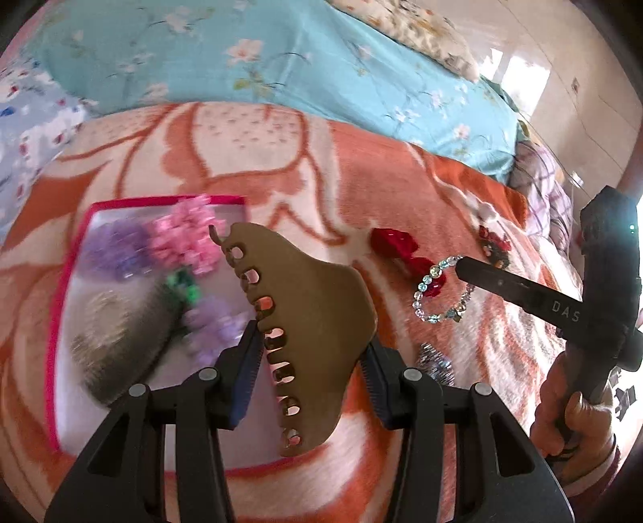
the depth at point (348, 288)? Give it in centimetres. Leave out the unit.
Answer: 10.6
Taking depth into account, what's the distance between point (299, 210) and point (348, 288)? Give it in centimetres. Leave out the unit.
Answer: 26.1
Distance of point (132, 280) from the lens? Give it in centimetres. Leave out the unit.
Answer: 20.9
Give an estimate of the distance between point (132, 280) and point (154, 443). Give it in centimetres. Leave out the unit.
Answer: 21.3
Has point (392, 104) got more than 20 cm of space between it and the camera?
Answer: yes
